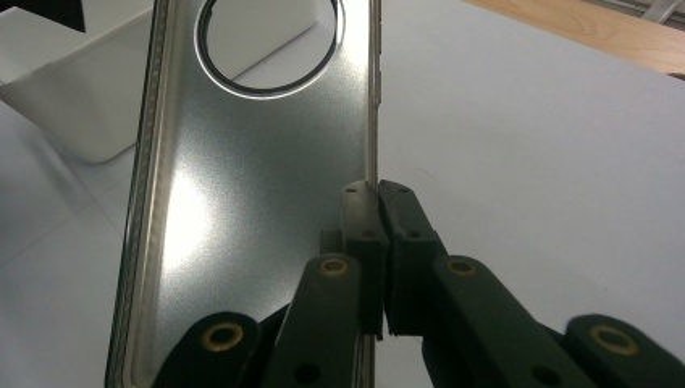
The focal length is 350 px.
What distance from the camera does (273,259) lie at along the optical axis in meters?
0.10

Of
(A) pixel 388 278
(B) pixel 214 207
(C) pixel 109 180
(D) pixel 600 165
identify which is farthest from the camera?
(C) pixel 109 180

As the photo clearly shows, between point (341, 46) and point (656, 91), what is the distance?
30.7 cm

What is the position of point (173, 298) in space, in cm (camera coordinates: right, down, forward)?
(-4.5, 2.8, 9.5)

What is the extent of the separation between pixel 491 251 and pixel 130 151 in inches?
12.01

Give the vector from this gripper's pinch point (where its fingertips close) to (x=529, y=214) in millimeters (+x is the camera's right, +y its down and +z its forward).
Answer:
(119, 5, 125)

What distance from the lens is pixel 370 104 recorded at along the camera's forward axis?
10.5 centimetres

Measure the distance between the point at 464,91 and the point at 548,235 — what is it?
5.53 inches

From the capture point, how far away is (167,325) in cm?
9.4

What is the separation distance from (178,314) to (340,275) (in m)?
0.05

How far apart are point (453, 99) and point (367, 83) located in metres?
0.22

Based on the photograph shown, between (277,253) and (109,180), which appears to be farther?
(109,180)

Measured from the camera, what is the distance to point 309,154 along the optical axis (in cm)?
10.1

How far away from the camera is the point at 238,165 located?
10.1 centimetres

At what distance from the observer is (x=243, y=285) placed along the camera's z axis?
0.10 metres

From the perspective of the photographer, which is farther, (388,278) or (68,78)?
(68,78)

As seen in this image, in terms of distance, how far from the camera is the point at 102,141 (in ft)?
0.93

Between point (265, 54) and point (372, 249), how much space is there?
31.8 centimetres

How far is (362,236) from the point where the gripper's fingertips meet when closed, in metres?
0.04

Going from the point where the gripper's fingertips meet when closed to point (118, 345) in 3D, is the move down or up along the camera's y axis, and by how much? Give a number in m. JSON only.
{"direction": "down", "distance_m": 0.031}

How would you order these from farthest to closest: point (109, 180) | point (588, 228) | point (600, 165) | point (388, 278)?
point (109, 180), point (600, 165), point (588, 228), point (388, 278)

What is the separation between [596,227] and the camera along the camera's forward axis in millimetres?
227

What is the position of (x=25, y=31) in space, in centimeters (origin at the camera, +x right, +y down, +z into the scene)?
(-26.3, -13.6, 29.1)

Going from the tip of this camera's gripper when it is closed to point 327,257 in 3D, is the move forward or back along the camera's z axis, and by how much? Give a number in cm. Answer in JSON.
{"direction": "back", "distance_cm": 4.0}

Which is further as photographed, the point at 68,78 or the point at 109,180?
the point at 109,180

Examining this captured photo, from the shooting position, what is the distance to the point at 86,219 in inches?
10.86

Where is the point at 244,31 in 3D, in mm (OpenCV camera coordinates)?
(-86, -146, 312)
